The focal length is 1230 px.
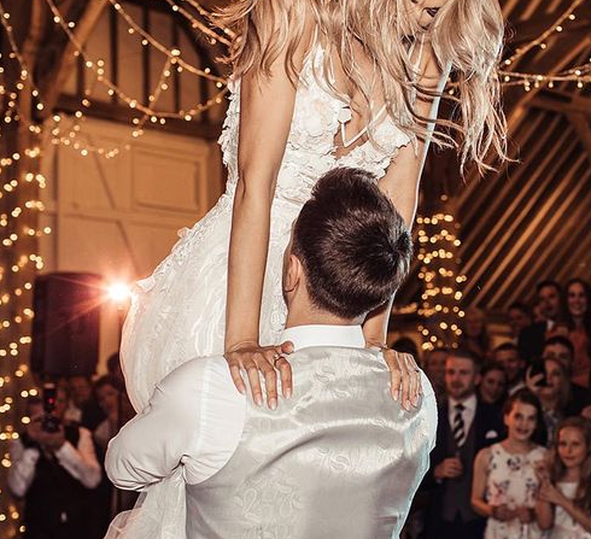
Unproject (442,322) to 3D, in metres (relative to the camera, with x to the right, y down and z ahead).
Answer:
(1.28, 0.46, 10.73)

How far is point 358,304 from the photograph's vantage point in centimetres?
165

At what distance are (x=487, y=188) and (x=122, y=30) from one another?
415cm

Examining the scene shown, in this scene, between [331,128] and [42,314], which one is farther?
[42,314]

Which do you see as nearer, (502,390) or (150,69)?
(502,390)

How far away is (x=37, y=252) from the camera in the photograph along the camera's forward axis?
8.06 m

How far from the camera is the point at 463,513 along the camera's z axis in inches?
211

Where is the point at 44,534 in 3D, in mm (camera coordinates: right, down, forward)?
(-1173, 1238, 5702)

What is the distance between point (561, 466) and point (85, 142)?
24.3 feet

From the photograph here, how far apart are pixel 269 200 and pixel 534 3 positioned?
34.3 ft

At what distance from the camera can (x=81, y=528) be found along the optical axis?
5.72 metres

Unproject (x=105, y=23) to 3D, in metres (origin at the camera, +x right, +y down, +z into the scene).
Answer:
(-1.81, -2.35, 11.69)

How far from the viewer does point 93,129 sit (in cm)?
1154

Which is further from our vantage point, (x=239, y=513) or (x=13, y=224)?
(x=13, y=224)

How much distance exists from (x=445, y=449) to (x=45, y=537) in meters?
1.90

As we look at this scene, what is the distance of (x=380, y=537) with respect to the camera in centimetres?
168

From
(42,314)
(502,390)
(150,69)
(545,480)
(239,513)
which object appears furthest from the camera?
(150,69)

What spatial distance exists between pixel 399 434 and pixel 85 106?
9870mm

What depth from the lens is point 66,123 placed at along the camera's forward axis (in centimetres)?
1121

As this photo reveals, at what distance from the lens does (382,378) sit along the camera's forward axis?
1659 mm

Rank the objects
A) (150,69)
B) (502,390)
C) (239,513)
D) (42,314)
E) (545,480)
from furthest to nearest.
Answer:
(150,69) → (42,314) → (502,390) → (545,480) → (239,513)

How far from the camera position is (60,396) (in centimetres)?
793

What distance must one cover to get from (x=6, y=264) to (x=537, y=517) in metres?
4.25
